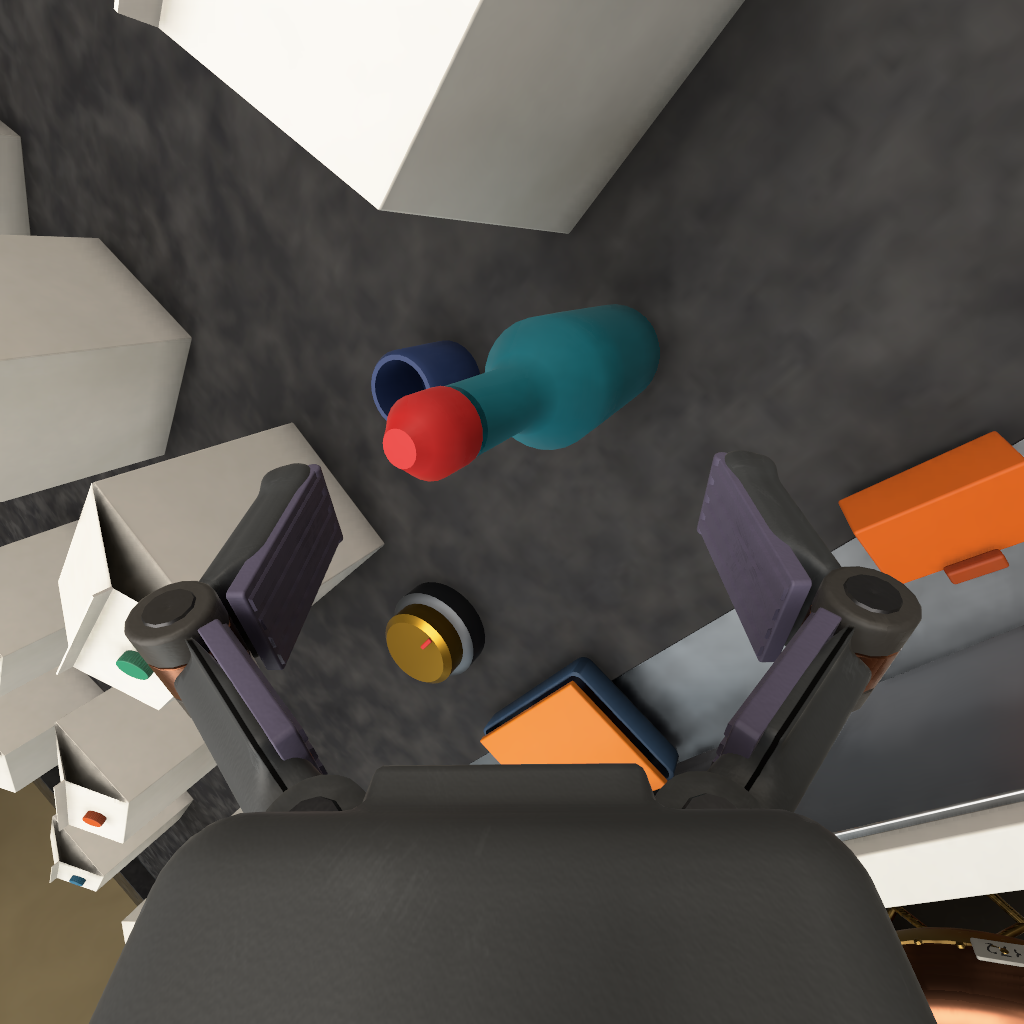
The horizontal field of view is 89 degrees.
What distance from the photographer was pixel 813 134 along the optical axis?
0.993 ft

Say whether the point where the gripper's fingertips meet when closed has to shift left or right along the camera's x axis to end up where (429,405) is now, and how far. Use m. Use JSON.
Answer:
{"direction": "left", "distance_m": 0.033}

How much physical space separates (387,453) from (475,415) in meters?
0.039

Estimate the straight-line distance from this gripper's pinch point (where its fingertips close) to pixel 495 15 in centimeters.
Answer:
17.3

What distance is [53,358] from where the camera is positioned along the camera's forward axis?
522mm

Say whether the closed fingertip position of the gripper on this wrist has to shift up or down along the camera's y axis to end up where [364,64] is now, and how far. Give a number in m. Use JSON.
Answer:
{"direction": "up", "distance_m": 0.156}

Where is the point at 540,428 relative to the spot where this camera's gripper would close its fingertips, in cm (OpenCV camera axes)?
(1.4, -4.0, 14.3)

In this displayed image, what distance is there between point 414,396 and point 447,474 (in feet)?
0.108

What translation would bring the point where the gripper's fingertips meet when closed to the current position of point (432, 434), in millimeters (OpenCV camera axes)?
(-31, -25, 61)

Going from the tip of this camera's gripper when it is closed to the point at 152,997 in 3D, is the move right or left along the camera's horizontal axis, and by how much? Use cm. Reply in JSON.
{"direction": "left", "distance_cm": 3.0}

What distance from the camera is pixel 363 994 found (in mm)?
42

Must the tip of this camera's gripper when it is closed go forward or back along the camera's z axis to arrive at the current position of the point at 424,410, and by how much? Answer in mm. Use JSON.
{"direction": "forward", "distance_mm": 62}

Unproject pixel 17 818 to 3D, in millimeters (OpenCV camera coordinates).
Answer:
(-3156, 1956, 3332)

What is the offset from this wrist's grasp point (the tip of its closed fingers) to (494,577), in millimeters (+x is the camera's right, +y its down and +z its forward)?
(-20, 74, 416)

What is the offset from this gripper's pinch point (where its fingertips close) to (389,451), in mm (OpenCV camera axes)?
(-49, -19, 66)

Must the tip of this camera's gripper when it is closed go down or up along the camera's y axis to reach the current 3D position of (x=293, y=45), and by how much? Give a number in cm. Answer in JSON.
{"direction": "up", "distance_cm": 16.3}

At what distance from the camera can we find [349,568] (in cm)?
57.9

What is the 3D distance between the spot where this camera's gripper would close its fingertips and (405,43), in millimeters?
169

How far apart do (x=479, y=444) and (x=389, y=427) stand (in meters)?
0.038

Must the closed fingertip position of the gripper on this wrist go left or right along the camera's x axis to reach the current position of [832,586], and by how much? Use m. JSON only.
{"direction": "right", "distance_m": 0.054}
